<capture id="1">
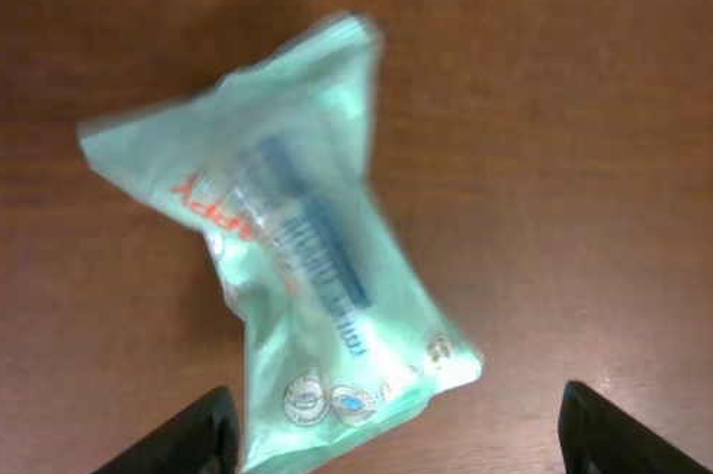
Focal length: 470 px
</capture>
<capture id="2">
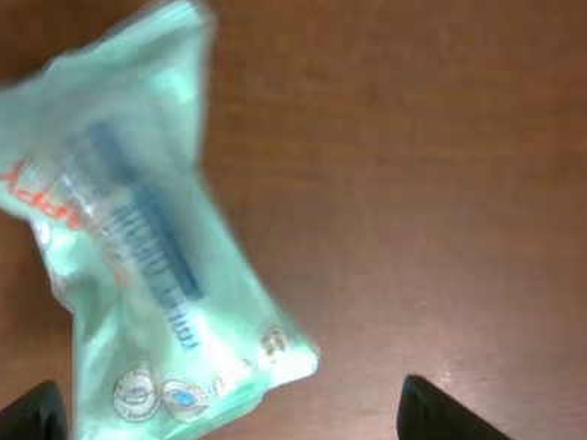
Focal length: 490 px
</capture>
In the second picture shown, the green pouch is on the left.
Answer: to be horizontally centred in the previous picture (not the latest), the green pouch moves right.
